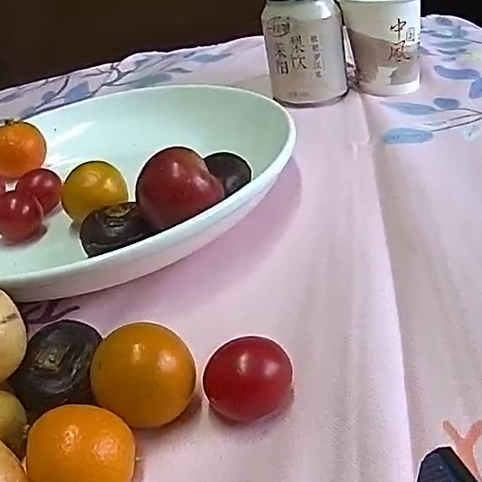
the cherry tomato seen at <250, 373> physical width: 1.2 inches
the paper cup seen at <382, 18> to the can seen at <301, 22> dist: 2.5 inches
